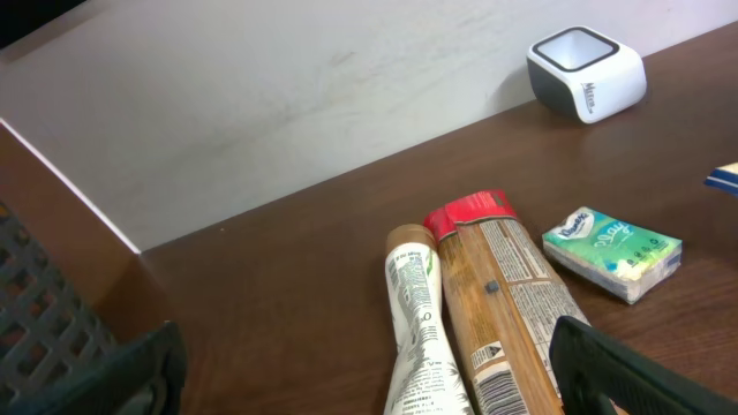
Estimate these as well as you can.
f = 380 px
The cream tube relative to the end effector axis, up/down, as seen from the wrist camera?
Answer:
down 11.5 cm
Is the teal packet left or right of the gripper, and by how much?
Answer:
right 16.8 cm
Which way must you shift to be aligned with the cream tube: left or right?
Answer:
right
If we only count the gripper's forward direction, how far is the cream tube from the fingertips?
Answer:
about 7.8 cm
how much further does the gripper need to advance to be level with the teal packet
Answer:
about 14.4 cm
